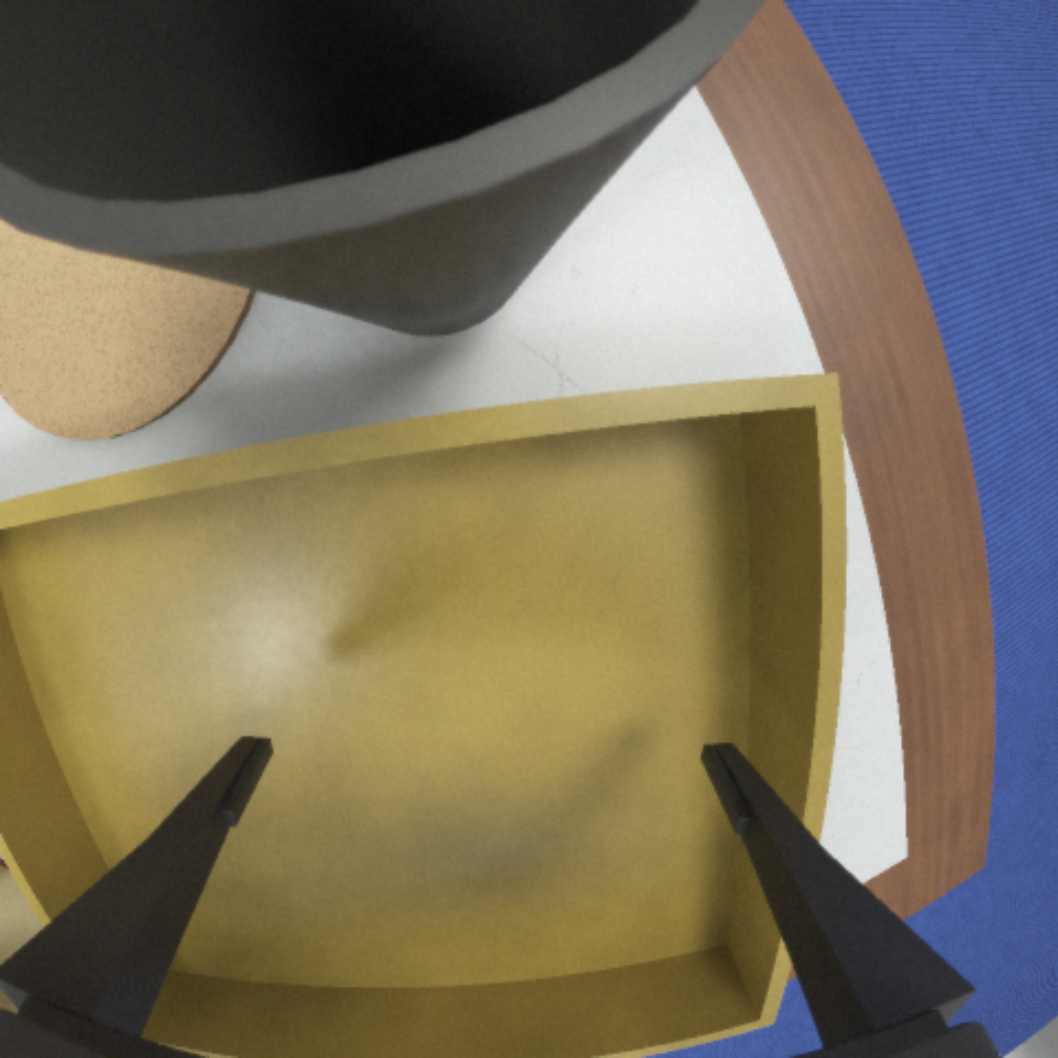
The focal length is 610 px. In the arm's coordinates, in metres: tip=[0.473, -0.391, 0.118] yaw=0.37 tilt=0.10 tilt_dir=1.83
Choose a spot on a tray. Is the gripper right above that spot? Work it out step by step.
Tray: at (422, 710)
Where the gripper would land: (486, 694)
Offset right in the image: about -0.016 m
Offset up in the image: about -0.005 m
Image right, in the arm's axes = (cos(yaw), sin(yaw)) = (cos(0.37), sin(0.37)) = (0.932, 0.362)
Image up, in the arm's axes = (-sin(yaw), cos(yaw)) = (-0.362, 0.932)
Move = offset right * image right + offset up * image up = -0.016 * (0.932, 0.362) + (-0.005) * (-0.362, 0.932) = (-0.013, -0.010) m
Goal = tip + move = (0.473, -0.391) + (-0.013, -0.010) = (0.460, -0.401) m
Distance to move = sqrt((-0.013)^2 + (-0.010)^2) = 0.016 m
Lined up (within 0.02 m)? 0.016 < 0.02, so yes
